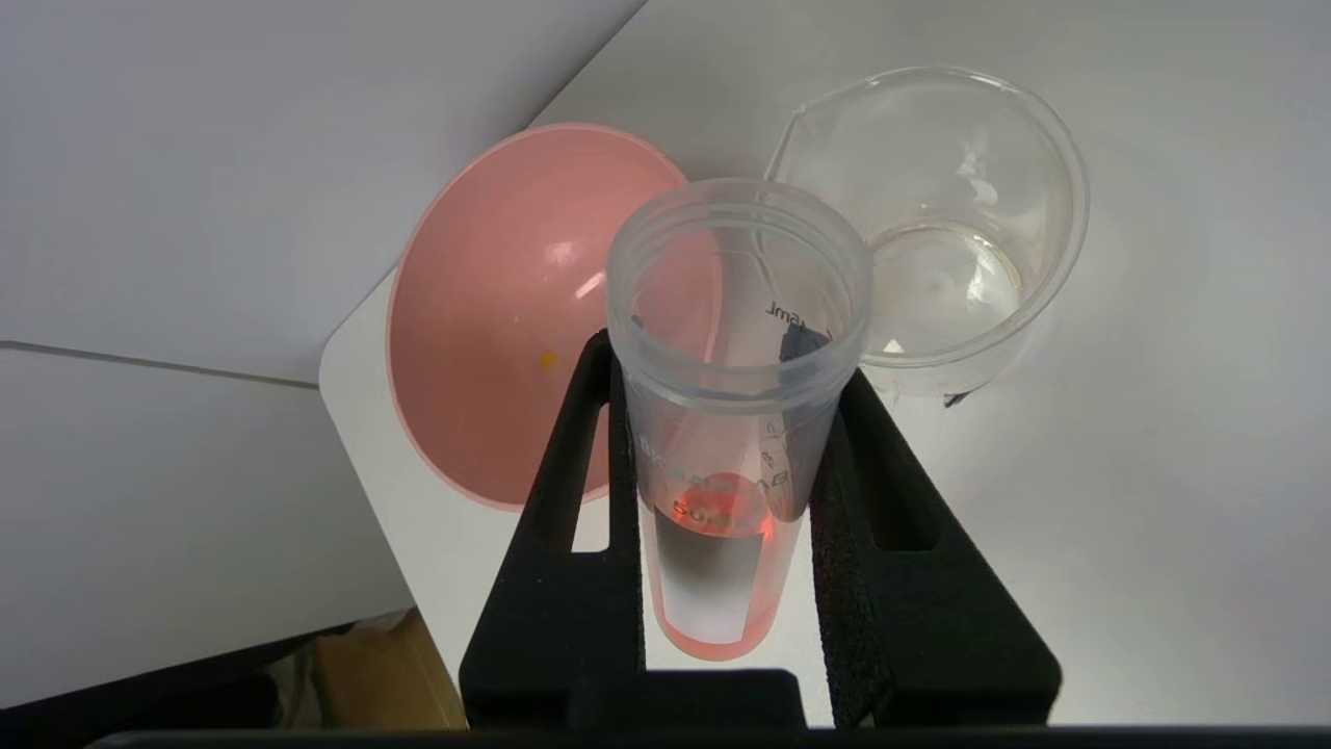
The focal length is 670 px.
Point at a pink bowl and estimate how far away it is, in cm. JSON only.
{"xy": [496, 308], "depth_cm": 31.3}
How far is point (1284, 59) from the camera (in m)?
0.229
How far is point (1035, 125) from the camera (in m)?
0.164
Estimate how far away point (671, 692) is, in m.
0.062
